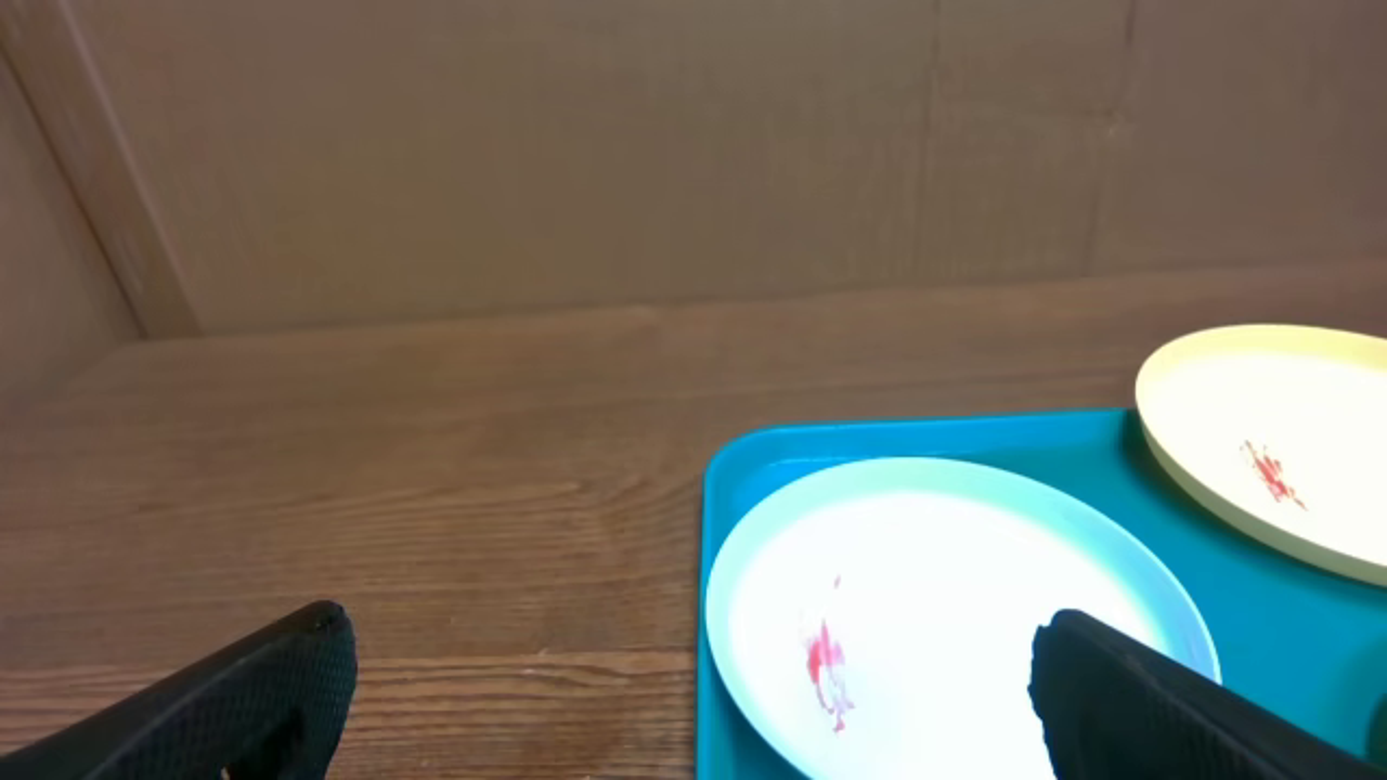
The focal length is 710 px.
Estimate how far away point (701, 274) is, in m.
0.618
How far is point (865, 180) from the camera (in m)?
0.576
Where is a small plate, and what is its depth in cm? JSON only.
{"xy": [898, 566], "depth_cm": 31.8}
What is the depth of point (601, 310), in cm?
61.4
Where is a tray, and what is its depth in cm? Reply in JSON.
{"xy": [1297, 618], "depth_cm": 28.1}
